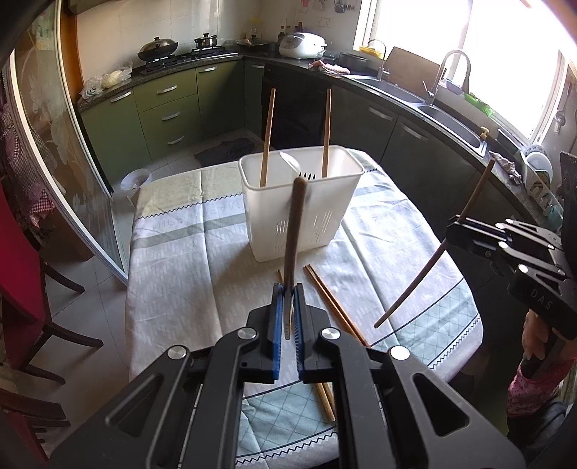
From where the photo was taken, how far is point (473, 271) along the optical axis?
2.459ft

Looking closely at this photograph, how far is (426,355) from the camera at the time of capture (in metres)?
0.264

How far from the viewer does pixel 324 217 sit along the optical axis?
0.975ft

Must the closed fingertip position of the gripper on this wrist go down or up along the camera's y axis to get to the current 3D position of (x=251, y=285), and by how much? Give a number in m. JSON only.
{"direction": "down", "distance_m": 0.037}

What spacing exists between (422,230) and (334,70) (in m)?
1.031

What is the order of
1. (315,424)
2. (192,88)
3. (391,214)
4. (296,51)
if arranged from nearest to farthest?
1. (315,424)
2. (391,214)
3. (296,51)
4. (192,88)

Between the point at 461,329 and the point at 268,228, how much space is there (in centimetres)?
39.1

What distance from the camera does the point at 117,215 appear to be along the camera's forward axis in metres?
1.249

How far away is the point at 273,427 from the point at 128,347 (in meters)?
0.233

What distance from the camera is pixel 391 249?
15.06 inches

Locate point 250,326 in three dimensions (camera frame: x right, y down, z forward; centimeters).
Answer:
(-1.5, 3.8, 8.7)

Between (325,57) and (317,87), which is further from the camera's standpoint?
(325,57)

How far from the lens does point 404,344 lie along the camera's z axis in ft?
0.907

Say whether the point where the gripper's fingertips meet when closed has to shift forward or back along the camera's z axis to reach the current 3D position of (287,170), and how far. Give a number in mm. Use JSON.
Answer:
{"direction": "forward", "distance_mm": 137}

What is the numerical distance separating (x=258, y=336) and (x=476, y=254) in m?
0.157

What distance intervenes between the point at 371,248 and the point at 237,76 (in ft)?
5.597

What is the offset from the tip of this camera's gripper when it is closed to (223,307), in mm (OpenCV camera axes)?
(-90, 66, 166)

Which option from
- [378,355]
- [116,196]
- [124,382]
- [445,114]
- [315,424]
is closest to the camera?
[378,355]

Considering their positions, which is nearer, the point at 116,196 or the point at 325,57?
the point at 325,57

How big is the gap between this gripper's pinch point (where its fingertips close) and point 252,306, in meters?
0.190

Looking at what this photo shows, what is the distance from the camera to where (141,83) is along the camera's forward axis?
961 millimetres

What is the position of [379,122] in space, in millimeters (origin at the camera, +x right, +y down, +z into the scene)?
(425, -526, 861)

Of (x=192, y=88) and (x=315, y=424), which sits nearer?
(x=315, y=424)

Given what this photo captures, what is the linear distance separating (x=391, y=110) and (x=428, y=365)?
948mm

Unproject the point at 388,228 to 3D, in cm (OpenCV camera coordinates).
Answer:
(20.4, -1.7, 41.3)

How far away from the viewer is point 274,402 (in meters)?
0.224

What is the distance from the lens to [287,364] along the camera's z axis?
0.844 feet
